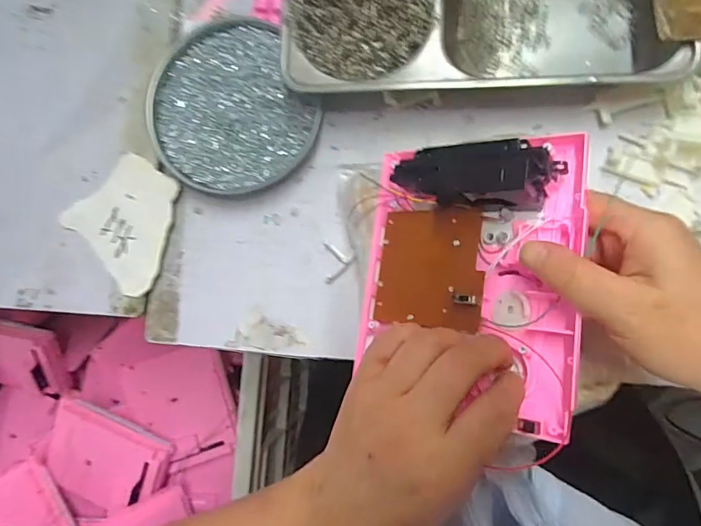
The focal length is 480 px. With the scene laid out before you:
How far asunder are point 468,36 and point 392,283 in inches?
7.85

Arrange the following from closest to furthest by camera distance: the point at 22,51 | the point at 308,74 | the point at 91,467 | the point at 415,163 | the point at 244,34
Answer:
1. the point at 415,163
2. the point at 308,74
3. the point at 244,34
4. the point at 22,51
5. the point at 91,467

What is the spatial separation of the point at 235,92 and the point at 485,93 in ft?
0.65

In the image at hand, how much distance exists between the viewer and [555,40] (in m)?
0.34

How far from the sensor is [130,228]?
0.39m

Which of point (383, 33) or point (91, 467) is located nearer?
point (383, 33)

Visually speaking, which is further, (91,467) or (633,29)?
(91,467)

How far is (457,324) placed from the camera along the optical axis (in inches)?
10.81

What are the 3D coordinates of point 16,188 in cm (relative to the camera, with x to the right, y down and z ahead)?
(-28.2, -6.3, 42.0)

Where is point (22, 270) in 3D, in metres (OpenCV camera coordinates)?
(-0.271, 0.005, 0.414)

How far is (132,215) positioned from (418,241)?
0.783 ft

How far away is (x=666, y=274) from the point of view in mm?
210

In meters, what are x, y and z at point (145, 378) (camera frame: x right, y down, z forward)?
(-0.284, 0.160, 0.689)

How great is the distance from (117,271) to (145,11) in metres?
0.22

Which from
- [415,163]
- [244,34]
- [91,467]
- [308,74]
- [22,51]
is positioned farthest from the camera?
[91,467]

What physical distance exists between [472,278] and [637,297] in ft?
0.29

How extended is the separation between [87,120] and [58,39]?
8.0 centimetres

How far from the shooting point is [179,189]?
0.39m

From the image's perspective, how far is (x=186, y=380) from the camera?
69.6 centimetres

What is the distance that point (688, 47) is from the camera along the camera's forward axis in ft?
0.96

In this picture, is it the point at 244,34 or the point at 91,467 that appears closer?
the point at 244,34

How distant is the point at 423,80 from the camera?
1.103 ft

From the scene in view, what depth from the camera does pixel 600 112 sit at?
33.6 centimetres
